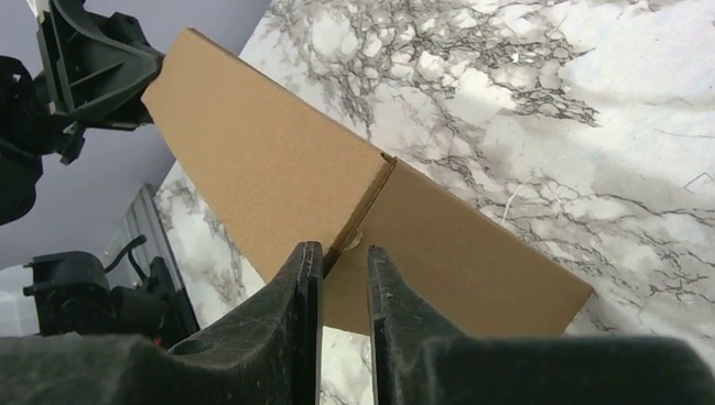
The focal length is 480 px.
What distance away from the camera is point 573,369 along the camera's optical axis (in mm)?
32

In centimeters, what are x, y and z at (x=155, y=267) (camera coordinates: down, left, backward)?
(8.7, 26.9, -64.3)

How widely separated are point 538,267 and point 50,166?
2.439 feet

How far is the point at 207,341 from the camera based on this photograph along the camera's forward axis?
2.96 inches

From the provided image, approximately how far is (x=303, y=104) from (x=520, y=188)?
0.600 ft

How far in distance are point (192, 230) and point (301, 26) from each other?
29.5 centimetres

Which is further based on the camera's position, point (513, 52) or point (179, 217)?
point (179, 217)

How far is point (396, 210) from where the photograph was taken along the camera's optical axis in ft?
0.487

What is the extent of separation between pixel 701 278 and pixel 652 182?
2.21 inches

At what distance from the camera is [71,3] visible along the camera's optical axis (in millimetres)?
366

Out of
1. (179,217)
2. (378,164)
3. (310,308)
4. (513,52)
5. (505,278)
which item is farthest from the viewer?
(179,217)

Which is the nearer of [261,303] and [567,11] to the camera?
[261,303]

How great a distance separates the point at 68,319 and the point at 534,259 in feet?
1.590

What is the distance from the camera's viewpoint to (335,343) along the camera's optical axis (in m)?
0.385

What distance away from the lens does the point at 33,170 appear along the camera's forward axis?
16.60 inches

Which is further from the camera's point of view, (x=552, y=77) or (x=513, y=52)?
(x=513, y=52)

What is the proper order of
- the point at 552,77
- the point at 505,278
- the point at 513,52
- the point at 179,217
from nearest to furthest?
1. the point at 505,278
2. the point at 552,77
3. the point at 513,52
4. the point at 179,217

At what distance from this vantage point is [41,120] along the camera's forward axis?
1.345 feet

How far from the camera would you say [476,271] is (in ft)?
0.604

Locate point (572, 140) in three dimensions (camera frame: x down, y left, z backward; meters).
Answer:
(-0.039, -0.134, -0.294)

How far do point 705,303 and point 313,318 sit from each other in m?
0.216

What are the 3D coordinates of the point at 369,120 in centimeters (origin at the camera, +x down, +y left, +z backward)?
(-7.6, -1.1, -43.9)

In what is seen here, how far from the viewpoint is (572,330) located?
0.857 ft
